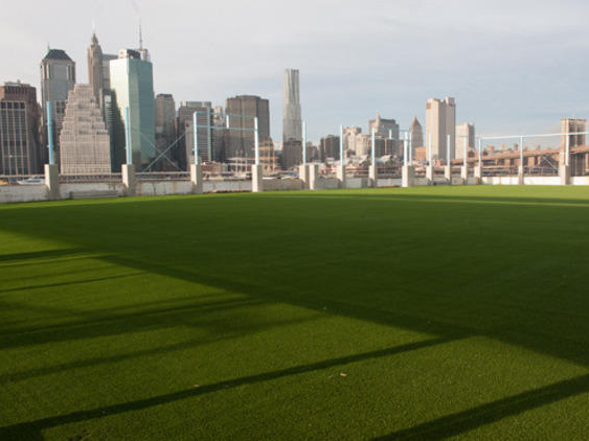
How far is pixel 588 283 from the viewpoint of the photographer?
6.68 meters

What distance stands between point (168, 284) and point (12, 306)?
5.72 ft

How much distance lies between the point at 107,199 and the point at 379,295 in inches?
1064

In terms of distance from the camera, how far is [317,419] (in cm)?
332

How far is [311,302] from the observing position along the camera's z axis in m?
6.03

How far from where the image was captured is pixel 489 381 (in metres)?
3.78

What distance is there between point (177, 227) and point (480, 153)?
52850 mm

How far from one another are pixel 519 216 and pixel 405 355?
13.0 meters

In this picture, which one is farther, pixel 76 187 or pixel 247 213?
pixel 76 187

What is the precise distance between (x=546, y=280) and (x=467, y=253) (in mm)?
2269

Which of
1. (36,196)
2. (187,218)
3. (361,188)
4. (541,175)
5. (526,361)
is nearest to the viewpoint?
(526,361)

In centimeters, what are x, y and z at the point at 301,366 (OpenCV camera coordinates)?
(6, 109, 416)

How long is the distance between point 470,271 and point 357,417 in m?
4.79

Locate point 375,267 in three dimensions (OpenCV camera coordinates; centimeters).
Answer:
(118, 68, 810)

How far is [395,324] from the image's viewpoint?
5159mm

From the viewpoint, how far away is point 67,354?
4.55 m

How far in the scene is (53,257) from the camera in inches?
380

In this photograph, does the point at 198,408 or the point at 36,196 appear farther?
the point at 36,196

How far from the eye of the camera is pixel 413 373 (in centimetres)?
395

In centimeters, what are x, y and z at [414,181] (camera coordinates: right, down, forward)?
(1147, -374, 5239)

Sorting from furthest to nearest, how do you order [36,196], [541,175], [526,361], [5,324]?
1. [541,175]
2. [36,196]
3. [5,324]
4. [526,361]

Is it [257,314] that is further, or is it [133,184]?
[133,184]

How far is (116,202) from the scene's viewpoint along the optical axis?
88.5ft
